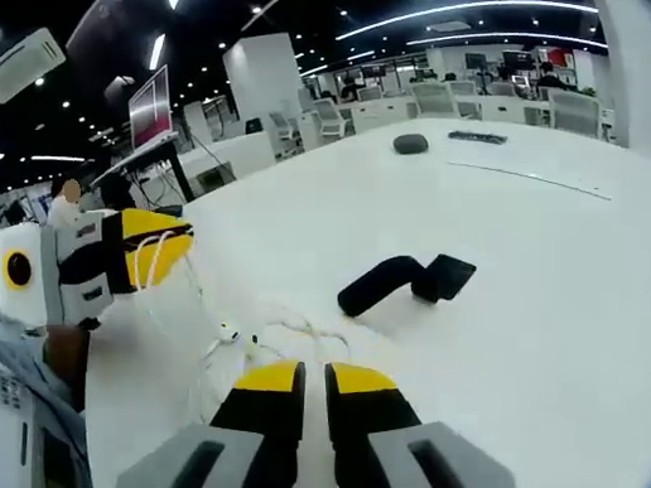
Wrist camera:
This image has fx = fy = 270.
sensor-to-point at 245,91 distance (millimeters) ... 3782
depth difference (the point at 316,139 farther than the point at 394,315) (millimeters) ... 3227
the point at 438,170 observed depth (millimeters) ... 399
the point at 338,361 distance from viewpoint (millimeters) ... 147
range to the point at 318,382 (millimeters) ... 136
